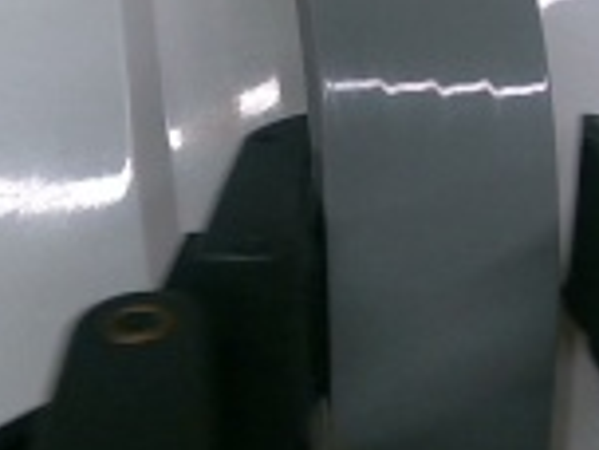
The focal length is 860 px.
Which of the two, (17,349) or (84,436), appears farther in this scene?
(17,349)

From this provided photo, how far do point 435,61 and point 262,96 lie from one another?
0.175 ft

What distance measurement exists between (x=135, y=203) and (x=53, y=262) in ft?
0.046

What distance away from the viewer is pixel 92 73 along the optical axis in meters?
0.124

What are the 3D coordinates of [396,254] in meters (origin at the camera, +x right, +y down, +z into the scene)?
(0.009, 0.003, 0.076)

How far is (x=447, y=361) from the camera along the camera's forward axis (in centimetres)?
7.8

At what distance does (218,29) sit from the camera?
131 mm

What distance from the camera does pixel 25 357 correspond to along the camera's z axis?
4.64 inches

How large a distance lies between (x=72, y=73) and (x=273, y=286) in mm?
64

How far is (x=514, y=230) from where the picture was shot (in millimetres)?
76

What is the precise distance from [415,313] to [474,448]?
15 millimetres

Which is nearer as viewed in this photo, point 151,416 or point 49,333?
point 151,416

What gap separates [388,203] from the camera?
7.5 cm

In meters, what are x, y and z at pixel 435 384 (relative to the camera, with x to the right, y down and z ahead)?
(0.013, 0.014, 0.078)

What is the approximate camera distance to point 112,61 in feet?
0.410

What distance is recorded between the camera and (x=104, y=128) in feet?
0.398
